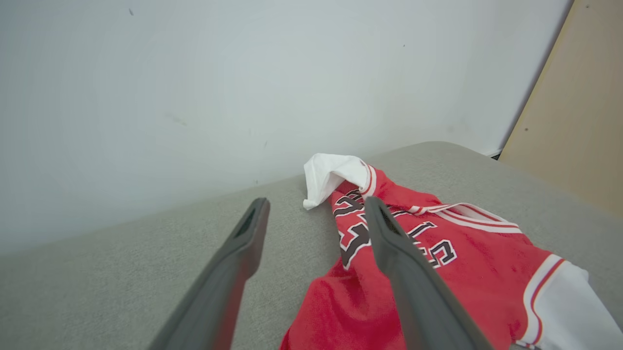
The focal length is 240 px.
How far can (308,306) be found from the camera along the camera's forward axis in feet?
0.643

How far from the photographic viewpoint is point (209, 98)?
445mm

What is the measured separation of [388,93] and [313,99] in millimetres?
239

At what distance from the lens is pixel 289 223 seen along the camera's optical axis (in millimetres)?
310

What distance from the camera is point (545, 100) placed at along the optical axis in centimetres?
99.6

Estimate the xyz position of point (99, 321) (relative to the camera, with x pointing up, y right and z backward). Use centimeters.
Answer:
(-11.8, -18.4, -19.5)

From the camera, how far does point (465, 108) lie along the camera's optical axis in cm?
87.2

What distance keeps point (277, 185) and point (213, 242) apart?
0.154 m

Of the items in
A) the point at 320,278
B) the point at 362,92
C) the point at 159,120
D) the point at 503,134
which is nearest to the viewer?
the point at 320,278

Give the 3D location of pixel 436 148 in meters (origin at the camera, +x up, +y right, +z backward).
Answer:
(0.091, 0.309, -0.587)

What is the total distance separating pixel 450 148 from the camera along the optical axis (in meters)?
0.595

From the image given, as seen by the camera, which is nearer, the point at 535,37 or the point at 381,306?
the point at 381,306

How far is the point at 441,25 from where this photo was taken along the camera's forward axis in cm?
63.3

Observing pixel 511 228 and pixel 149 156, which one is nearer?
pixel 511 228

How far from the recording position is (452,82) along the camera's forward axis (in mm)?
767

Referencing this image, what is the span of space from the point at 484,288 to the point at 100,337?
1.118 feet

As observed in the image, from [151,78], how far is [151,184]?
0.654 feet

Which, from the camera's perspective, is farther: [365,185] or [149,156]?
[149,156]

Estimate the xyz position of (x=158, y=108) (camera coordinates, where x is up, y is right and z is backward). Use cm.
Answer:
(13.6, -27.0, -41.2)

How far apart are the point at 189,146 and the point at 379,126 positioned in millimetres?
508

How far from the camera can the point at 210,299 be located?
6.2cm

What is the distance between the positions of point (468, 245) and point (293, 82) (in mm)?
438

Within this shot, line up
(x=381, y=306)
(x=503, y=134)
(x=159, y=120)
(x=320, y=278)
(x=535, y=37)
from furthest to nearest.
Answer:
1. (x=503, y=134)
2. (x=535, y=37)
3. (x=159, y=120)
4. (x=320, y=278)
5. (x=381, y=306)
